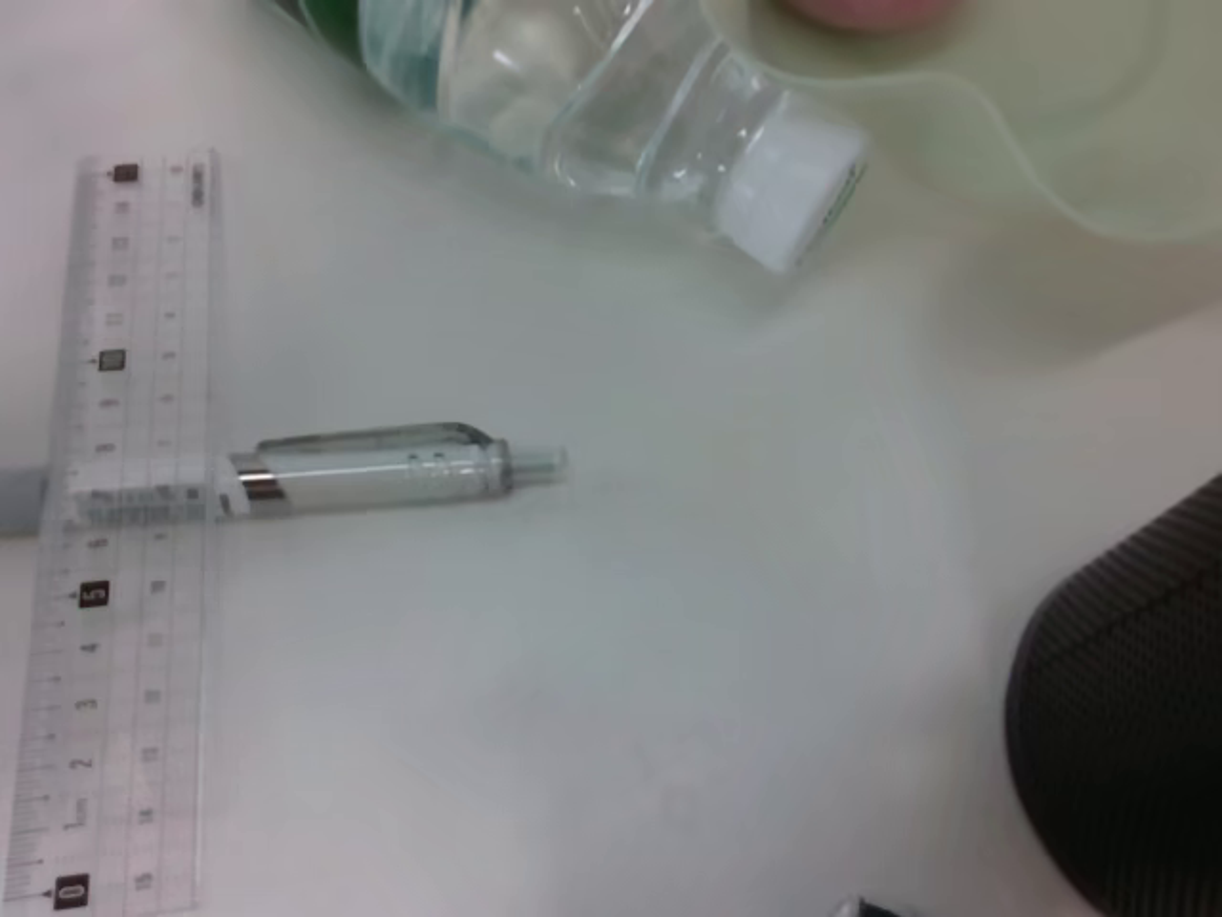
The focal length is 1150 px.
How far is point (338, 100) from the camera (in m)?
0.266
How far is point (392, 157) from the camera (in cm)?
26.1
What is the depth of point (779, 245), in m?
0.225
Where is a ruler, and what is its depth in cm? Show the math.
Location: (117, 533)
Edge pixels: (41, 530), (216, 540)
Span in the image = √((216 − 41)² + (540 − 530)²) = 175 px
Real span ≈ 3.2 cm
Depth = focal length × real span ÷ span in the image = 1150 × 3.2 ÷ 175 = 21.0 cm
